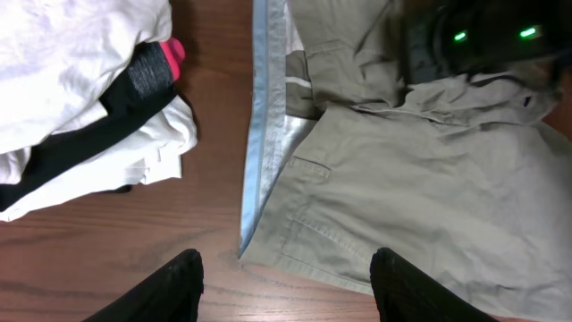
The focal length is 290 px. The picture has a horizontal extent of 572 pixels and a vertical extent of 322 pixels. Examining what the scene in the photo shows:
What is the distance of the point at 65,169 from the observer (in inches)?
9.99

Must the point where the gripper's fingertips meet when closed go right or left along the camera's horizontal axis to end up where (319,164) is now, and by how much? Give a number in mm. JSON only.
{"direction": "right", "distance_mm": 38}

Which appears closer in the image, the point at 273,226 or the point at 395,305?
the point at 395,305

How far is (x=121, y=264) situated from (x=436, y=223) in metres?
0.376

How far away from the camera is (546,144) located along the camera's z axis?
38.5 cm

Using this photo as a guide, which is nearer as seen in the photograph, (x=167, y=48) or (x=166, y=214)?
(x=167, y=48)

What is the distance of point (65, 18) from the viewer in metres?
0.224

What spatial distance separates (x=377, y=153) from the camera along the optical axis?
1.183 feet

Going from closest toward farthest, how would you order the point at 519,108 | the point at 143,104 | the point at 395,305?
the point at 395,305
the point at 143,104
the point at 519,108

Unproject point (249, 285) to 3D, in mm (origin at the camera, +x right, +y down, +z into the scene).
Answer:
(-45, 145, 336)

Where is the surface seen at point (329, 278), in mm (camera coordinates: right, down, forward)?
(49, 141, 347)

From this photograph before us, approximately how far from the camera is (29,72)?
0.665 ft

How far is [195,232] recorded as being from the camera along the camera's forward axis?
1.099ft

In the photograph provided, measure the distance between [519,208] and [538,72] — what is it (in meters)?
0.171

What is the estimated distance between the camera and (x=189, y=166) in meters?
0.341

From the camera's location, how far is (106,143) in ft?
0.877

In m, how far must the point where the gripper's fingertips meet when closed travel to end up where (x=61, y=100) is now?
0.216

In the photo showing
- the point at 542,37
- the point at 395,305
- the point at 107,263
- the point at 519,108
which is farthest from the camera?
the point at 519,108

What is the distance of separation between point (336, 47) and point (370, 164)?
5.98 inches

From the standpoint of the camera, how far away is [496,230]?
37.0cm

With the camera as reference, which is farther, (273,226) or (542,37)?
(273,226)

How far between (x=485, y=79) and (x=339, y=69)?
0.536 feet

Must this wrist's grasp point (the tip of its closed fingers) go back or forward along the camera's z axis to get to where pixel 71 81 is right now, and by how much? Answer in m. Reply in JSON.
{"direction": "forward", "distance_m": 0.118}

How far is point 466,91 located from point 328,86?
0.512ft

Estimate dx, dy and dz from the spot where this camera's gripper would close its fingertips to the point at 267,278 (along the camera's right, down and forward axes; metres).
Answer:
(-0.024, 0.104, 0.244)

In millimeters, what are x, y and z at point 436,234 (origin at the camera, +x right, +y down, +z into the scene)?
(185, 92, 361)

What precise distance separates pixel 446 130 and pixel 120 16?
1.213 ft
